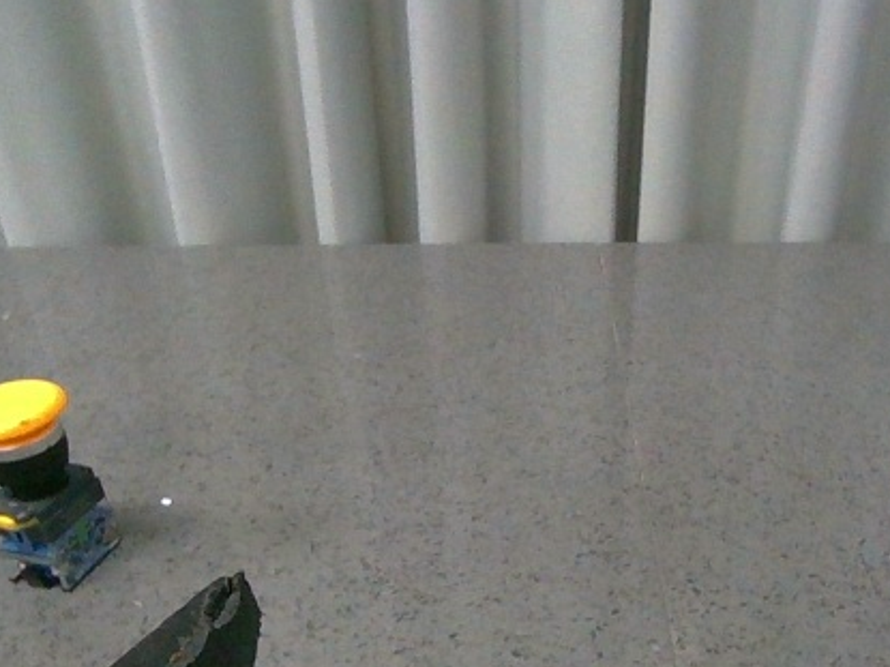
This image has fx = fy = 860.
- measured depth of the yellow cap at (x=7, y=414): 30.7 cm
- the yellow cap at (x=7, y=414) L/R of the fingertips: left
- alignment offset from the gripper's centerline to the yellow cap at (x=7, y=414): 18.9 cm left, 8.7 cm down
